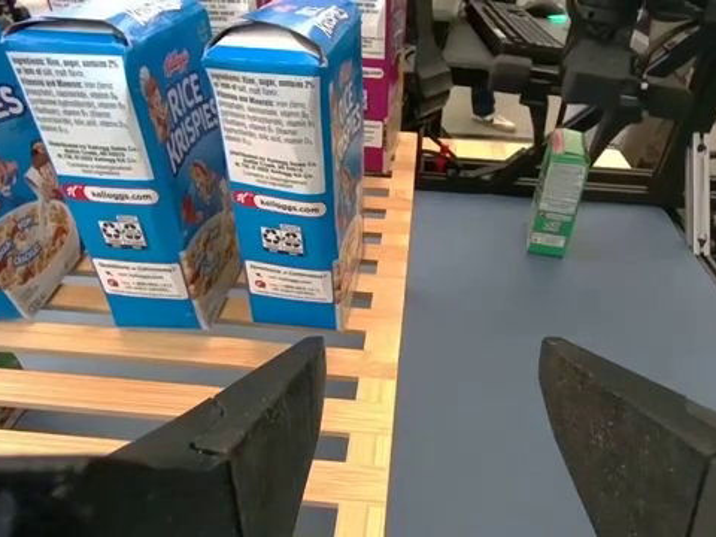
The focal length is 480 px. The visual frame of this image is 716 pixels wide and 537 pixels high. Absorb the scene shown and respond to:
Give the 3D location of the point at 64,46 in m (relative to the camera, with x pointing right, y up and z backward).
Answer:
(-0.088, 0.067, -0.151)

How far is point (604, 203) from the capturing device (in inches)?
24.68

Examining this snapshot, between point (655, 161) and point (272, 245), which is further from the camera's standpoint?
point (655, 161)

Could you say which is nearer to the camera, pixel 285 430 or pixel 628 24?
pixel 285 430

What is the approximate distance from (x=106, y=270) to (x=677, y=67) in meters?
0.606

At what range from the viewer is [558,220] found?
50.7 cm

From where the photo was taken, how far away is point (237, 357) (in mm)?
208

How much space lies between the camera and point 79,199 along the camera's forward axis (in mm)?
181

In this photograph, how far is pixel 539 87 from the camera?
0.453m

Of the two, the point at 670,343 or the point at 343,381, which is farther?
the point at 670,343

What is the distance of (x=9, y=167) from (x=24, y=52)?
0.083 m

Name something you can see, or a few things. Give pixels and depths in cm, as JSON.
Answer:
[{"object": "blue boxes", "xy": [133, 164], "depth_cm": 16.9}]

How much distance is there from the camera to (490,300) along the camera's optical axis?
48.3cm

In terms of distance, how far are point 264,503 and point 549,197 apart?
48.9cm

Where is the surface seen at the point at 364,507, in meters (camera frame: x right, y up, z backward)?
(0.002, -0.079, -0.158)

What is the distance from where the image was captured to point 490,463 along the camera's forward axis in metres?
0.346

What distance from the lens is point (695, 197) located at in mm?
554

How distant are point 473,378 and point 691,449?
0.361 metres
